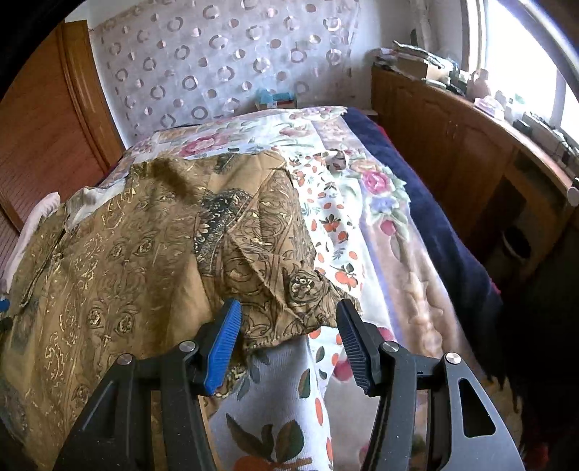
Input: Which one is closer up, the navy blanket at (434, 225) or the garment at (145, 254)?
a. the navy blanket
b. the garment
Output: b
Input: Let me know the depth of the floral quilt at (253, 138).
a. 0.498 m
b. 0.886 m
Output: b
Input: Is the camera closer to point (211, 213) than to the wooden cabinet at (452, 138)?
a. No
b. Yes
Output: b
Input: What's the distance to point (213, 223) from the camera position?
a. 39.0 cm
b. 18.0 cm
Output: b
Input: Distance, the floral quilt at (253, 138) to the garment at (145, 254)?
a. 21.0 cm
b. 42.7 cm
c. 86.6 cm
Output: c
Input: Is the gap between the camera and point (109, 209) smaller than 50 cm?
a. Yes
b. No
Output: a
